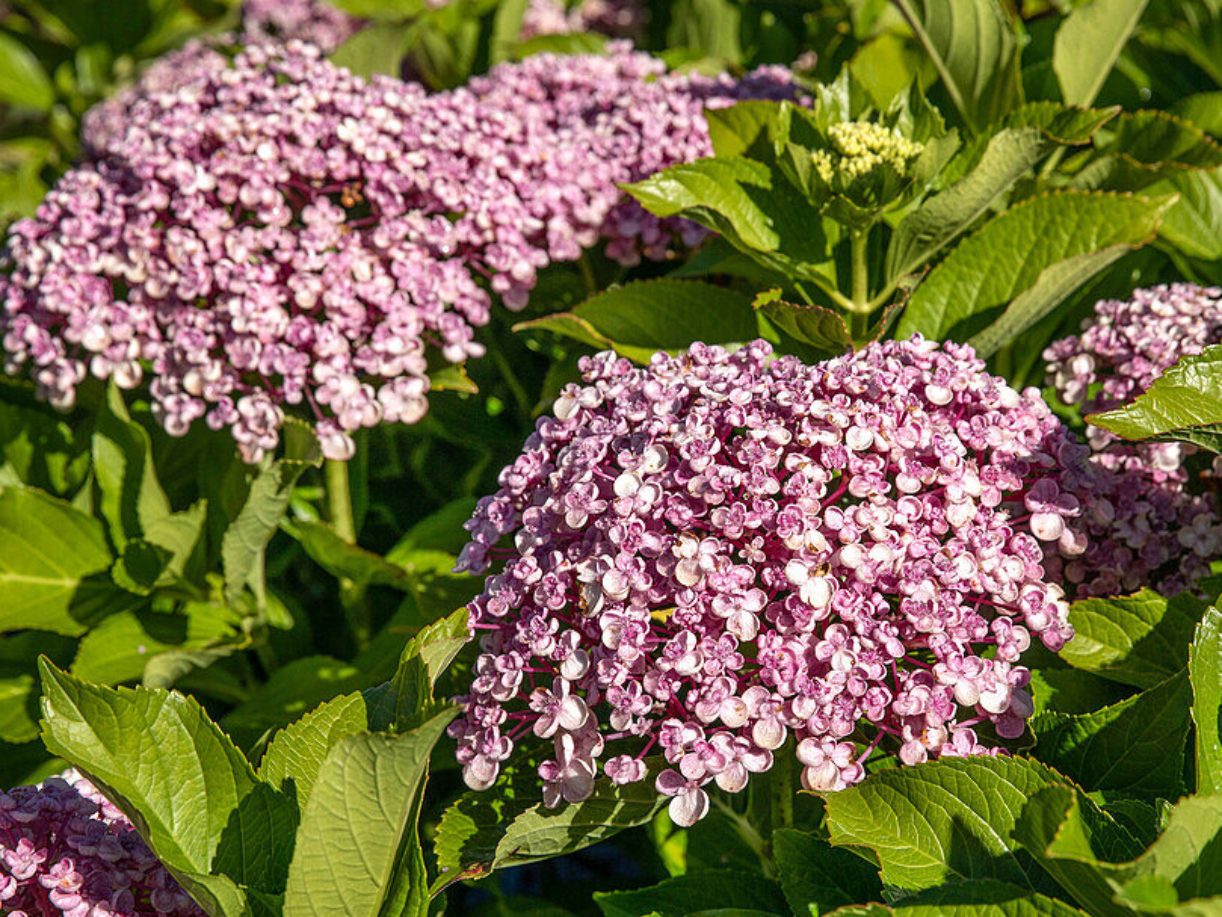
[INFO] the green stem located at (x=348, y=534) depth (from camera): 691 millimeters.
